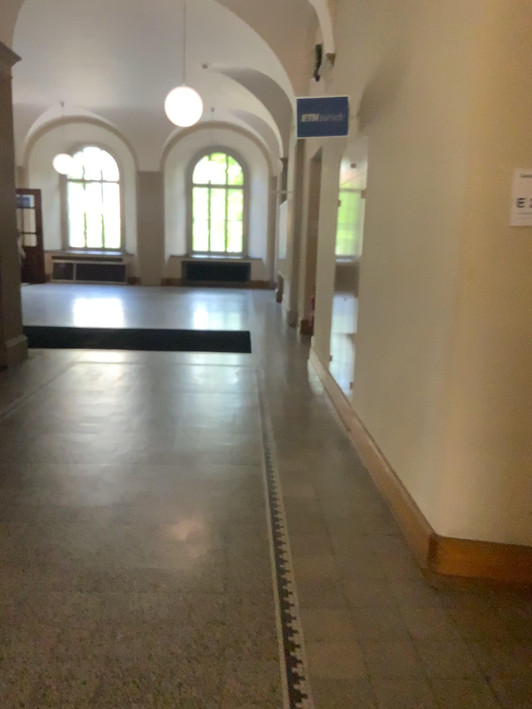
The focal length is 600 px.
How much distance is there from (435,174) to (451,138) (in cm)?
22

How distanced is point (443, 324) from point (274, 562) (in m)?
1.30

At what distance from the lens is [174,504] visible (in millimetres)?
3264

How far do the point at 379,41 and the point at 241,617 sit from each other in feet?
11.5

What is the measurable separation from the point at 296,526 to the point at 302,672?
1049mm

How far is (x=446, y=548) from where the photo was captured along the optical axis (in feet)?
8.39

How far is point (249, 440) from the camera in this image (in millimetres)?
4312

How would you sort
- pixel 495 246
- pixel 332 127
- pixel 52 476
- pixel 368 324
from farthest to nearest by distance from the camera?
pixel 332 127 → pixel 368 324 → pixel 52 476 → pixel 495 246

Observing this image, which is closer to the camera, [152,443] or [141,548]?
[141,548]

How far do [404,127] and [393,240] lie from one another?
615 millimetres

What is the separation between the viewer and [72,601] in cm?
238

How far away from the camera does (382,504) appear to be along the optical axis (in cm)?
334

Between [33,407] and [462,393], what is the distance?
3.70m

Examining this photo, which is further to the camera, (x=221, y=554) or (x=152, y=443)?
(x=152, y=443)

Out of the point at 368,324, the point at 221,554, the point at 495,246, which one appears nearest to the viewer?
the point at 495,246

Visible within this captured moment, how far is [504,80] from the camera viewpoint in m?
2.22

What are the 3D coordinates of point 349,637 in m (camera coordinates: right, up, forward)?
(0.31, -1.08, 2.22)

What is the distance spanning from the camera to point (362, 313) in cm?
430

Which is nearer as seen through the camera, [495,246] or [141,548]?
[495,246]

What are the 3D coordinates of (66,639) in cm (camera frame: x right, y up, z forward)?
(-72, -106, 216)

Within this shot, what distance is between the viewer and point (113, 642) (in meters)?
2.15

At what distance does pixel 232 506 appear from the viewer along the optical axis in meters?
3.25

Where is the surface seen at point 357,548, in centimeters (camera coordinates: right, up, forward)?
(44, -97, 285)
